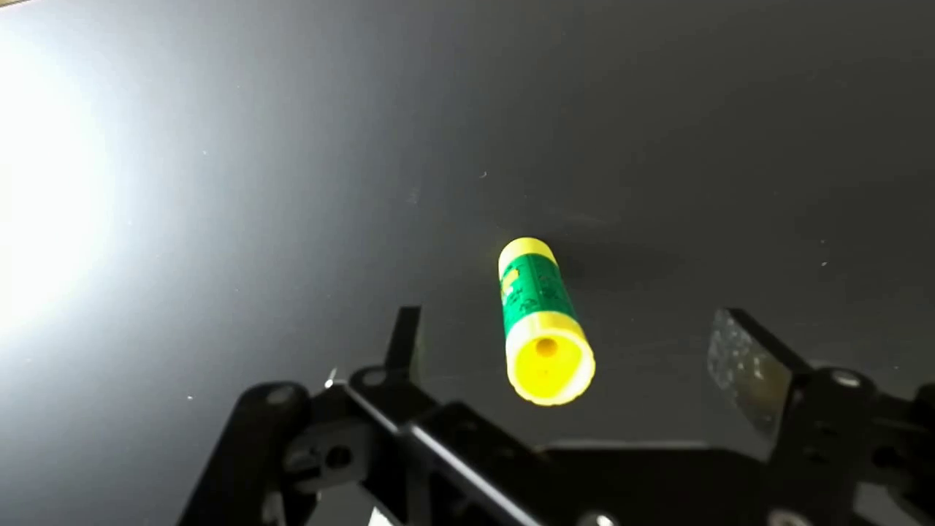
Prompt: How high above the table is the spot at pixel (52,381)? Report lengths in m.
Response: 0.000

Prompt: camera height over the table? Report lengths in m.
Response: 0.282

